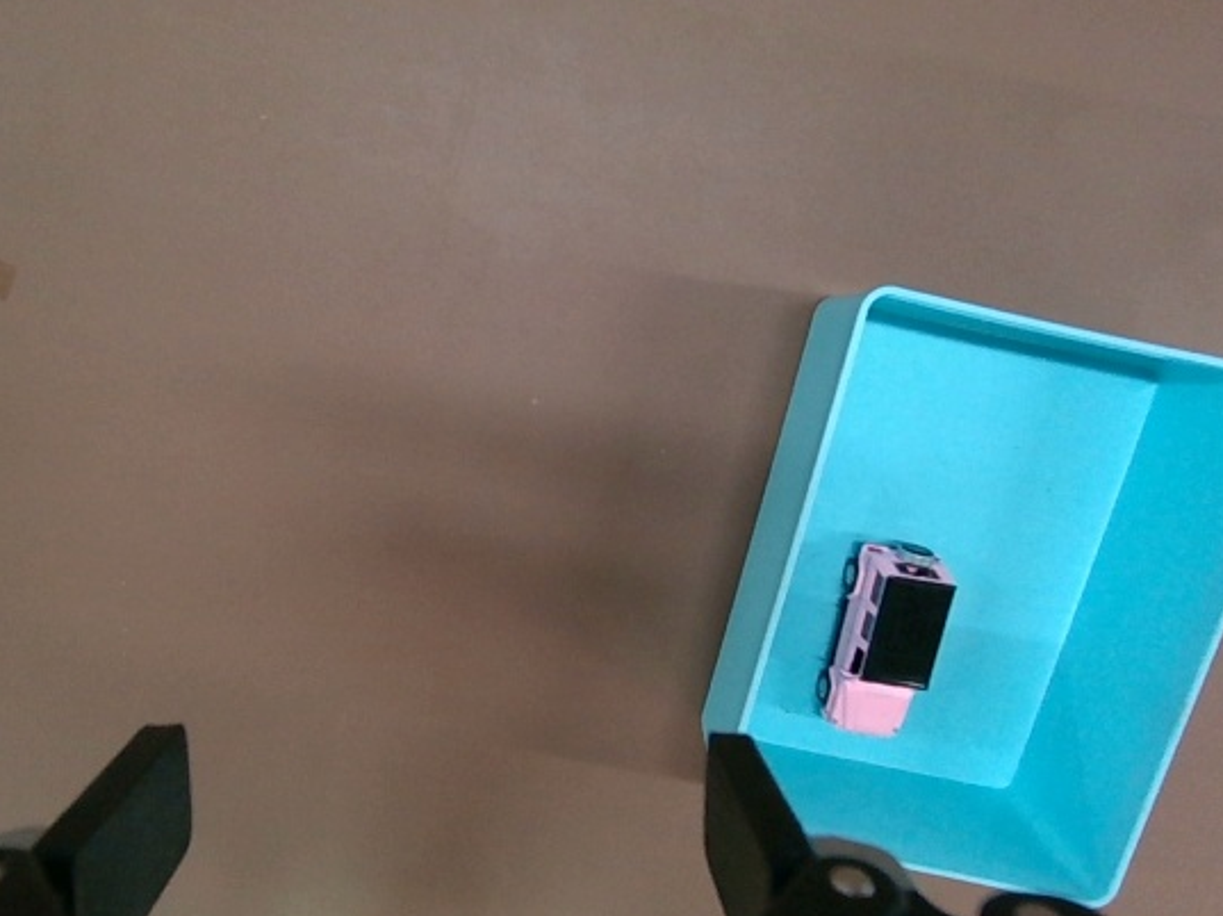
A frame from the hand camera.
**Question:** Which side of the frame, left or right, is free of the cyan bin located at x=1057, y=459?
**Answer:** Left

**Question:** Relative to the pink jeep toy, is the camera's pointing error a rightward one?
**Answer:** No

